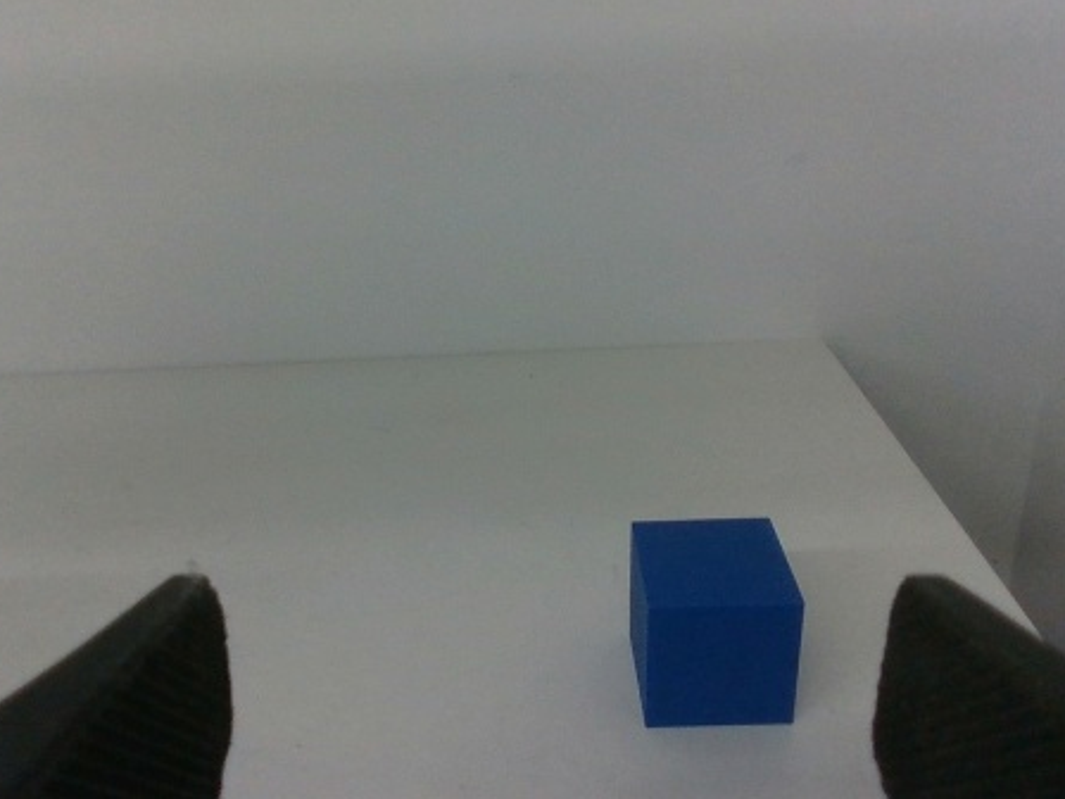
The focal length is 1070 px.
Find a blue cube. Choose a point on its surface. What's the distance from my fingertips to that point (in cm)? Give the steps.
Where the fingertips would meet: pixel (547, 666), depth ≈ 11.9 cm
Blue cube: pixel (716, 600), depth ≈ 34.1 cm
Ahead = object depth - fingertip depth = 34.1 - 11.9 = 22.2 cm
Right of the fingertips ≈ 6.7 cm
Down from the fingertips ≈ 3.9 cm
Total distance = √(ahead² + right² + down²) = √(22.2² + 6.7² + 3.9²) = 23.5 cm
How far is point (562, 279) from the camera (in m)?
0.64
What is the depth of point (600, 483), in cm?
51.6
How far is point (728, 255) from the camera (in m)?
0.64
